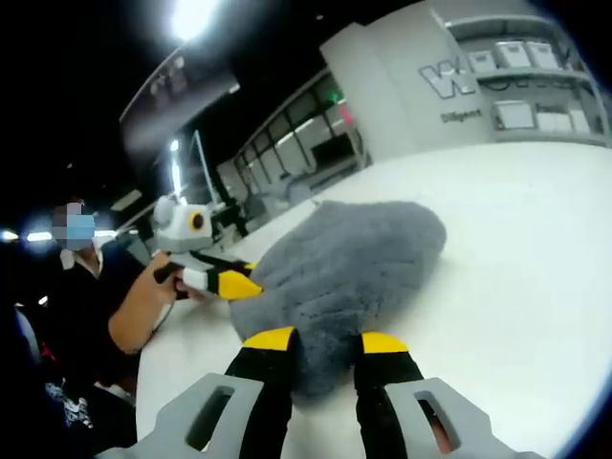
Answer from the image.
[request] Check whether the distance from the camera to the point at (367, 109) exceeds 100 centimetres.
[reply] Yep
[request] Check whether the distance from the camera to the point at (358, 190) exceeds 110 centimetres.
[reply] Nope
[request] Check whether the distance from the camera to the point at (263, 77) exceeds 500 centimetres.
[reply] Nope
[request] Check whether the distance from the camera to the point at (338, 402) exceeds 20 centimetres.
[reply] Nope
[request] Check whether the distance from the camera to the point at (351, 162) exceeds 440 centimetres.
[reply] Nope
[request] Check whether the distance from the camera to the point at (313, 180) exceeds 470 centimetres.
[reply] Nope
